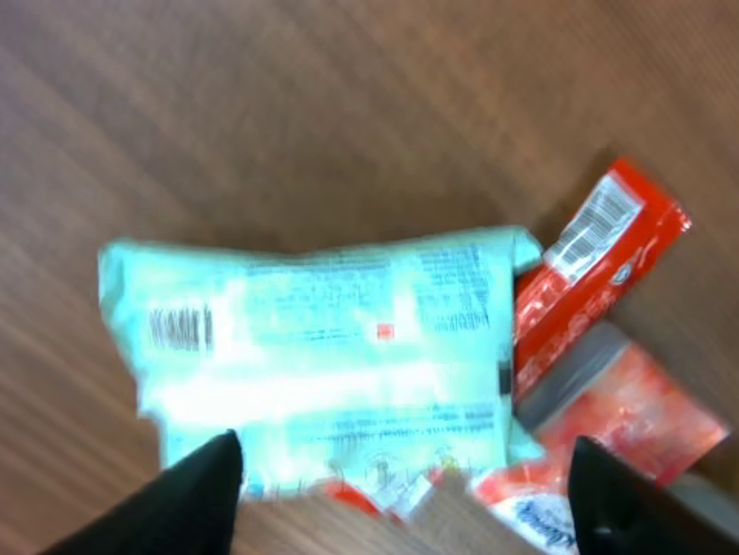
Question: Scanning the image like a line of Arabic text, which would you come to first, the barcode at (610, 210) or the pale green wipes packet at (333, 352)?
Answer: the barcode

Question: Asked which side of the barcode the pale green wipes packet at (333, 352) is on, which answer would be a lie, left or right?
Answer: right

